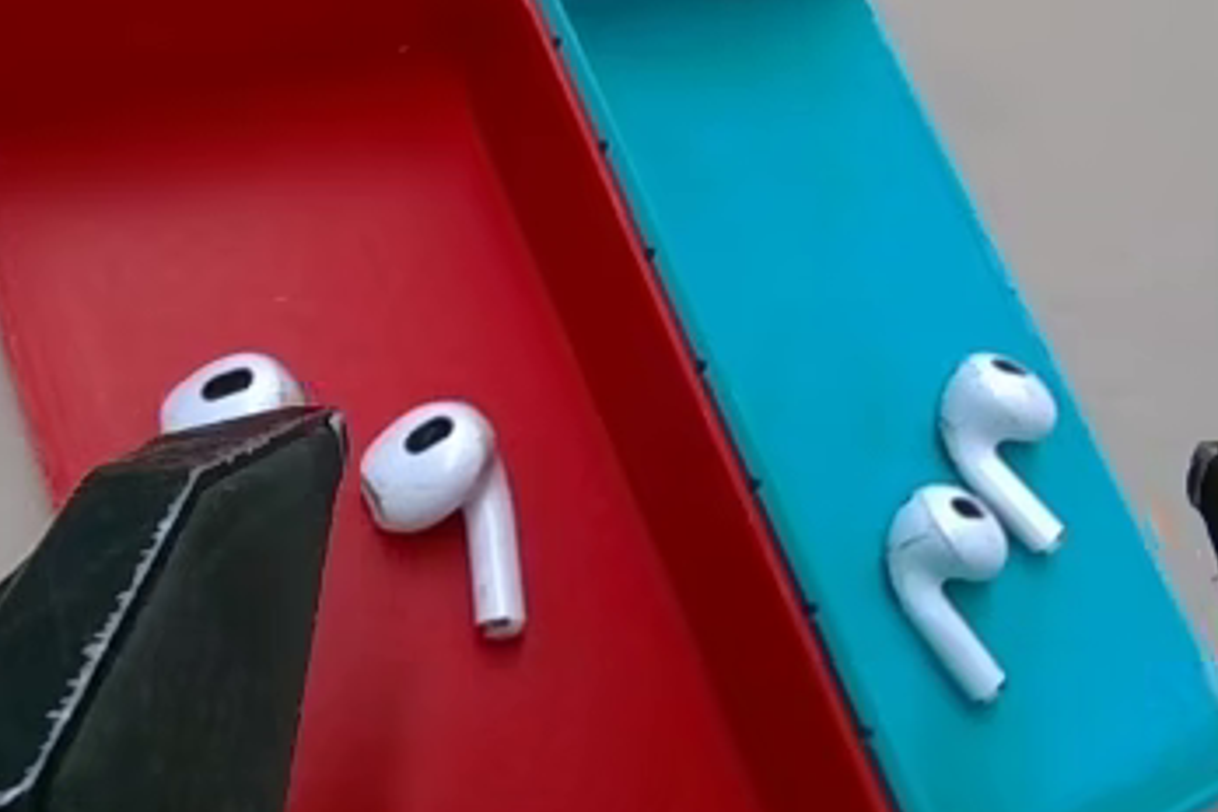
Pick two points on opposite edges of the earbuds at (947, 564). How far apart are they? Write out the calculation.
Actual span ≈ 2.5 cm
Opposite edges: (942, 668), (951, 486)
Span in the image = √((951 - 942)² + (668 - 486)²) = 182 px
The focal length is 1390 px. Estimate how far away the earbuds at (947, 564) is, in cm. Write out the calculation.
Distance from the camera = focal length · actual span / span in the image = 1390 · 2.5 / 182 = 19.1 cm
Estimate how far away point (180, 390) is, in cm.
16.5
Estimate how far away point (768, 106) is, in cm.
22.2
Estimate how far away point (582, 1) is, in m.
0.21
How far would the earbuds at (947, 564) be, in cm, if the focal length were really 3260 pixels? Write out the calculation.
Distance from the camera = focal length · actual span / span in the image = 3260 · 2.5 / 182 = 44.8 cm
